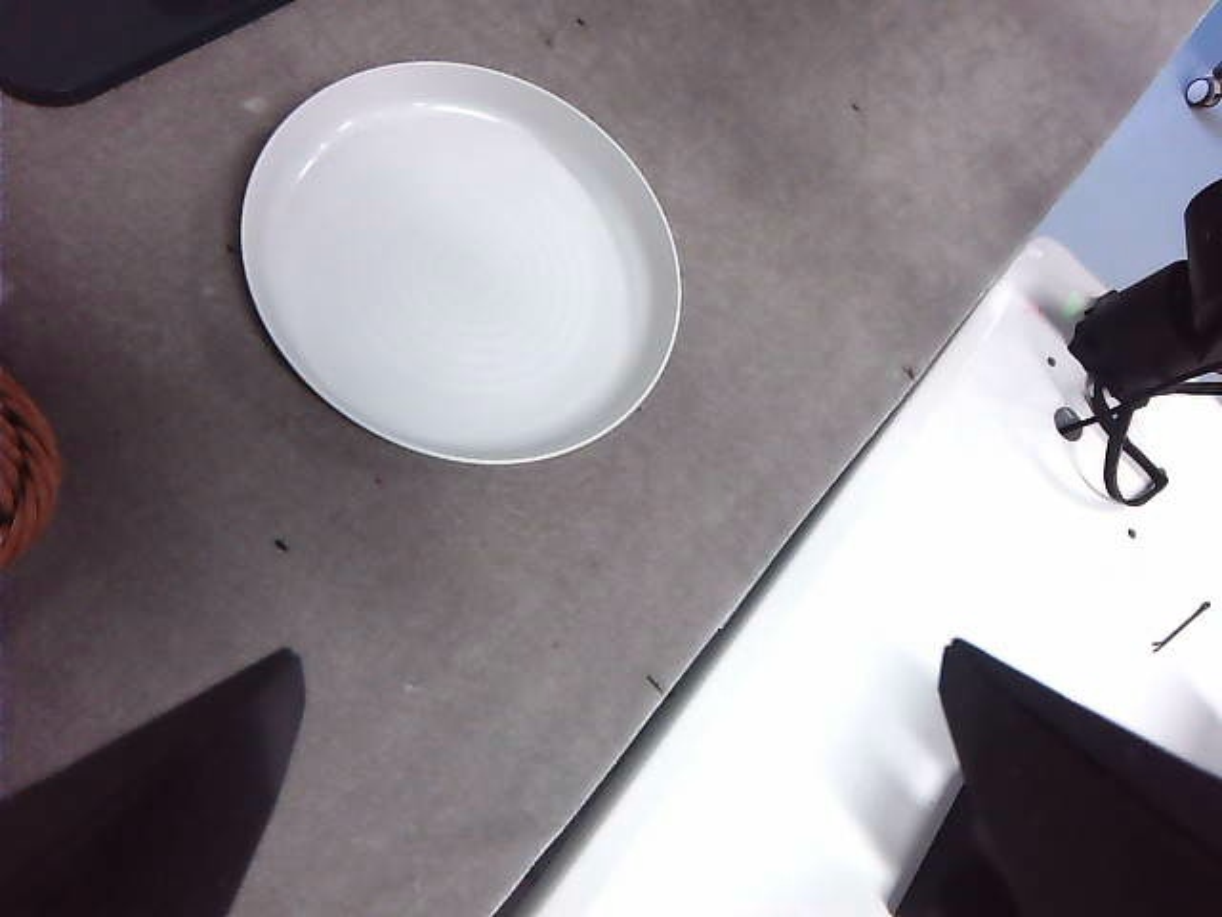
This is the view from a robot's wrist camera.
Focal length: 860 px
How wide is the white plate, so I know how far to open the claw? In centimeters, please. approximately 18.7 centimeters
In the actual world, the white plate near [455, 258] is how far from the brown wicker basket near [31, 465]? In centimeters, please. approximately 18.5 centimeters
